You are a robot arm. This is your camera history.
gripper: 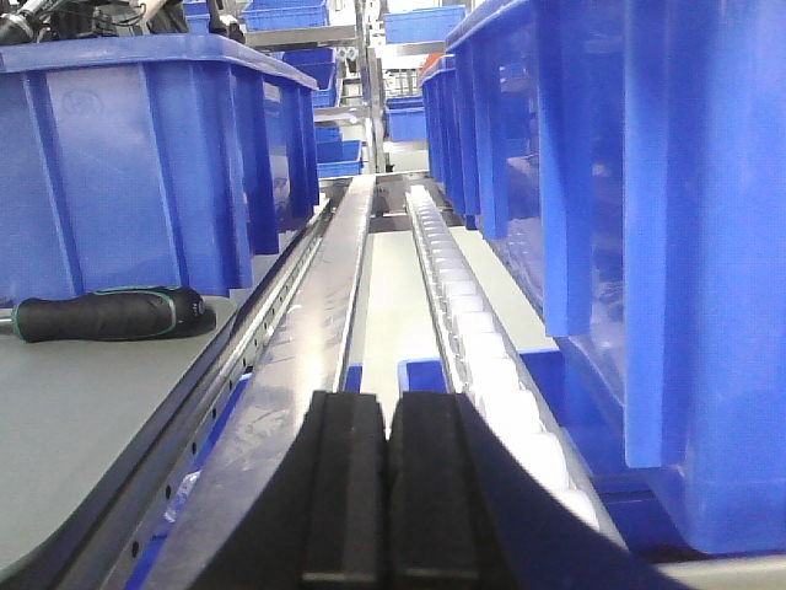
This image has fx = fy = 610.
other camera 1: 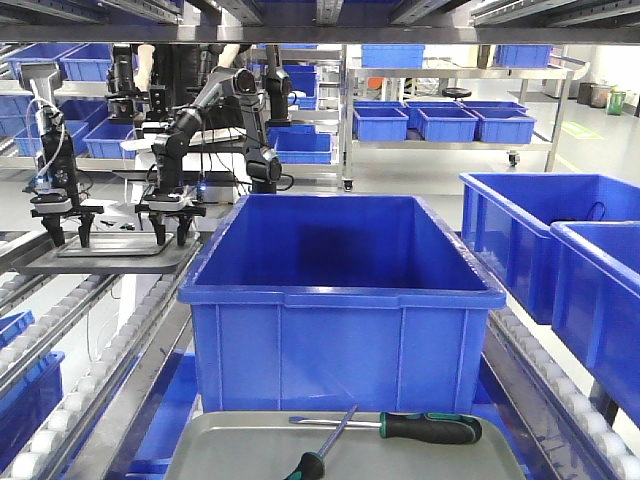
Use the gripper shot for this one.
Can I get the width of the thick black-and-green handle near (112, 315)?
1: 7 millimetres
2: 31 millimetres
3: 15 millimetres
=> 2
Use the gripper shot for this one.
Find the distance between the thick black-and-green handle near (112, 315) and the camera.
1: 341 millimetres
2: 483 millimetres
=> 1
